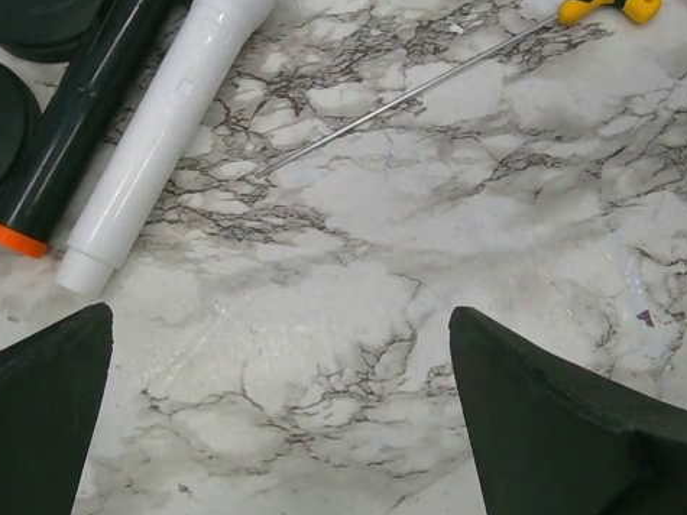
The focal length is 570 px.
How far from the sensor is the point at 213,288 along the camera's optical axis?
0.309 meters

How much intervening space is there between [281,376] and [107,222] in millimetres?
122

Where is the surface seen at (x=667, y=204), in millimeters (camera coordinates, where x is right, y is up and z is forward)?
(177, 29, 320)

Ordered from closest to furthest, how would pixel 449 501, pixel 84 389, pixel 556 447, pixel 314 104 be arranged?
1. pixel 556 447
2. pixel 84 389
3. pixel 449 501
4. pixel 314 104

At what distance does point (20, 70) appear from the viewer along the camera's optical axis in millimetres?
341

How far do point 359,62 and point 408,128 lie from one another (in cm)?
5.2

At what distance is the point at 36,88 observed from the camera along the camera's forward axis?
0.338m

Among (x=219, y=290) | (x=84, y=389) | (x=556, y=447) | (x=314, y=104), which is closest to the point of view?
(x=556, y=447)

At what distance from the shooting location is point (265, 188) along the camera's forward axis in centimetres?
32.2

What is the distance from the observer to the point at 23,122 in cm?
31.4

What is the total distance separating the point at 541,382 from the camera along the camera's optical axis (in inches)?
3.78

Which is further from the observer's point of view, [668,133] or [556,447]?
[668,133]

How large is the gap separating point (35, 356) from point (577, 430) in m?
0.094

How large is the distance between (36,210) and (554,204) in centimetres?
28.2

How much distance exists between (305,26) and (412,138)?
98mm

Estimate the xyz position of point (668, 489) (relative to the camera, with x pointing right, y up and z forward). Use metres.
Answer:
(0.035, -0.025, 0.063)

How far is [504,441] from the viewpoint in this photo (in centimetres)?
11.2

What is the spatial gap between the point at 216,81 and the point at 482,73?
6.14 inches

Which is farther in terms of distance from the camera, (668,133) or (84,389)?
(668,133)

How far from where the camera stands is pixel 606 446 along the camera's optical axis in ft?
0.249

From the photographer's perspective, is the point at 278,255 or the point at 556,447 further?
the point at 278,255

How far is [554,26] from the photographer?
13.61 inches

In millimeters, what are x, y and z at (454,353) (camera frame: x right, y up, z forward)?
(28, -25, 148)
